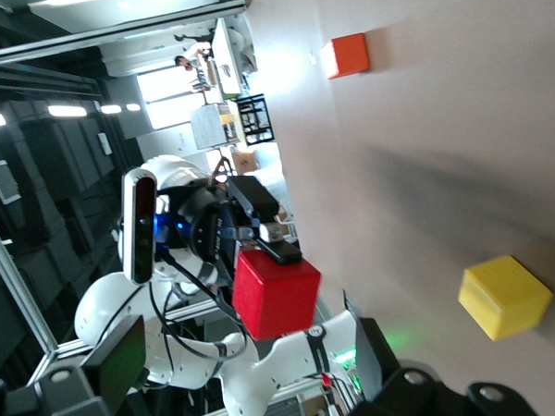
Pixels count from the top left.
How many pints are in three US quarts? Six pints
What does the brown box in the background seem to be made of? Cardboard
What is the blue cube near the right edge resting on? That cube is yellow, not blue
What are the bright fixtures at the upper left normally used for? Lighting the room
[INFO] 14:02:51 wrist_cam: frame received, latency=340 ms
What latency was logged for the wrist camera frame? 340 ms
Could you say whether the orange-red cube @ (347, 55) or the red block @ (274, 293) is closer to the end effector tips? the red block
